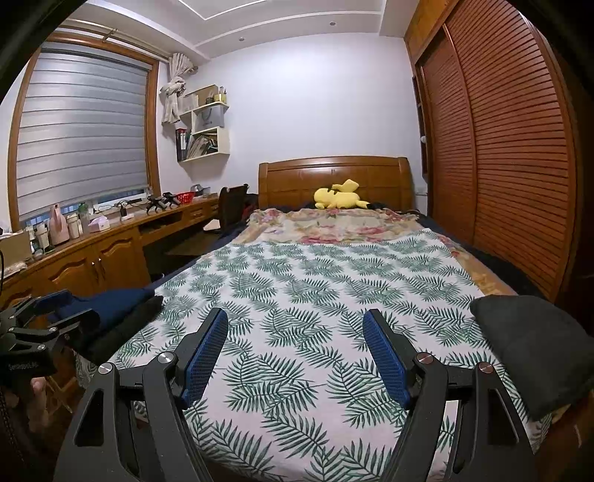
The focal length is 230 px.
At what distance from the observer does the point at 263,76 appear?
1.810 meters

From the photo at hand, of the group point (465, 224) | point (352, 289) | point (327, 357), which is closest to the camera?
point (327, 357)

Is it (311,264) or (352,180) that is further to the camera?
(352,180)

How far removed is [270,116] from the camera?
6.378 ft

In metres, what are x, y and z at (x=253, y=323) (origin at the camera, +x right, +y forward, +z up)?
(-0.104, 0.507, -0.165)

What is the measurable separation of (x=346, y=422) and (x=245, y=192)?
5.717 ft

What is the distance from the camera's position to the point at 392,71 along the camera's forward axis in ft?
5.186

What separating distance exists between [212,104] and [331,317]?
2.205m

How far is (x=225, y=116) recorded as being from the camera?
1.985 m

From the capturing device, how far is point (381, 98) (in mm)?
1713

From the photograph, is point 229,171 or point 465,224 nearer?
point 465,224

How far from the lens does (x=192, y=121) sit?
1.838 m

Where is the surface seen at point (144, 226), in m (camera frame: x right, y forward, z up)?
(-1.011, 1.270, 0.170)

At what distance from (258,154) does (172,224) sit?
109.6cm

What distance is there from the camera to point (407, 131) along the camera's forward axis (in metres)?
1.765

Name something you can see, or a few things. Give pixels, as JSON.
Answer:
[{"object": "single dark charcoal folded garment", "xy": [535, 345]}]

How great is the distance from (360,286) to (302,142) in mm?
1751

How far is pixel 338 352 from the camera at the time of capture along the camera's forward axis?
39.9 cm
